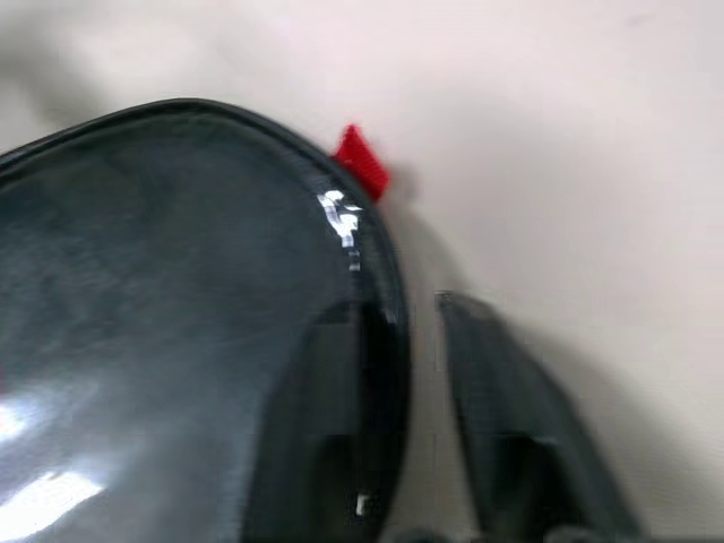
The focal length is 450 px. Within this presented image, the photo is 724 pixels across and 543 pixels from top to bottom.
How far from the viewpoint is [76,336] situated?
0.387 ft

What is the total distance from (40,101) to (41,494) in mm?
180

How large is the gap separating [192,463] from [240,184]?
0.073 meters

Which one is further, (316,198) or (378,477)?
(316,198)

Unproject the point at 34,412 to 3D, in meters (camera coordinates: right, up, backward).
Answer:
(-0.081, -0.035, -0.110)

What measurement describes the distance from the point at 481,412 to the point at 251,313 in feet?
0.204

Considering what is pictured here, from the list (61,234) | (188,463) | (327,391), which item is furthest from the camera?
(61,234)

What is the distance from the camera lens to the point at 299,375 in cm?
7.4

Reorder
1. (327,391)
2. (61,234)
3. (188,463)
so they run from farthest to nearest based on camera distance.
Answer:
(61,234) > (188,463) > (327,391)

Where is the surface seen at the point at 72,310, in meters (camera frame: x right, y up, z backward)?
(-0.078, -0.011, -0.122)

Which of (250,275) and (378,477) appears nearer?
(378,477)

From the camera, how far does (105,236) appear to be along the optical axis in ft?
0.429

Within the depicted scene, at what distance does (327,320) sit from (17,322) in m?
0.097

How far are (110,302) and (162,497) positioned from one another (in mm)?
53

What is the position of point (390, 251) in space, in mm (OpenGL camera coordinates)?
(8, 5, -107)

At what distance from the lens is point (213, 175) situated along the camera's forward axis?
5.15 inches

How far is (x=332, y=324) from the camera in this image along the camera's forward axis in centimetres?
8.4

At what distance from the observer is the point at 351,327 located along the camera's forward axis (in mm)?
81

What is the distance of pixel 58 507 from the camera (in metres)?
0.099

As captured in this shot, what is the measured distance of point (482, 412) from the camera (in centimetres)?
6.8

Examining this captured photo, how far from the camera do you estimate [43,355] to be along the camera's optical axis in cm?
11.7

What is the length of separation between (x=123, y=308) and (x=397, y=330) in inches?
2.94

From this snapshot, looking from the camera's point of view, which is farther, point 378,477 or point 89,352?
point 89,352
